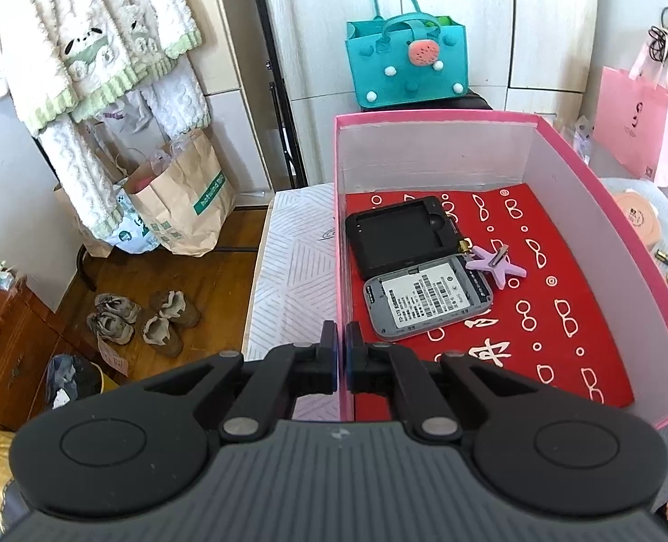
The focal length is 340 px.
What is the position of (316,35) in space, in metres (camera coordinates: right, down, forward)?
(-0.050, -0.653, 0.769)

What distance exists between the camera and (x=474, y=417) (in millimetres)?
68

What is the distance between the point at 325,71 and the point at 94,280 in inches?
51.52

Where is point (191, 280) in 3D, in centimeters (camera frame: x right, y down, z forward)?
(-55.0, 4.1, 122.6)

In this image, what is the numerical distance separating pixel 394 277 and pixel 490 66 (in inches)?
37.65

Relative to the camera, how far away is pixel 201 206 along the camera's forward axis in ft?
3.247

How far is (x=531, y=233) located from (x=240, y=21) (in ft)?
3.587

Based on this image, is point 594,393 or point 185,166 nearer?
point 594,393

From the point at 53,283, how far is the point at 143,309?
462 millimetres

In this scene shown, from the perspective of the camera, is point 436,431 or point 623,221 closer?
point 436,431

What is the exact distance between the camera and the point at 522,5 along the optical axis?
649mm

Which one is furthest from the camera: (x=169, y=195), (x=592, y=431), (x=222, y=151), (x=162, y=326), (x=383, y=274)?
(x=222, y=151)

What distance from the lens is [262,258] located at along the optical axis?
12.38 inches

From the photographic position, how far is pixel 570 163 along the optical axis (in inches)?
8.85

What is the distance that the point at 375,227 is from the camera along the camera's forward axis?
0.979 ft

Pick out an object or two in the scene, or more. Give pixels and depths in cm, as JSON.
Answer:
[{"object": "purple star clip", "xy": [496, 265], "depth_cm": 25.0}, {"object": "black case", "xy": [399, 236], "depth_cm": 29.1}, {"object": "pink box", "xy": [614, 242], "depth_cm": 18.4}]

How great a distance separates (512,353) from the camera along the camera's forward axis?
216mm

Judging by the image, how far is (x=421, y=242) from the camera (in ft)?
0.936
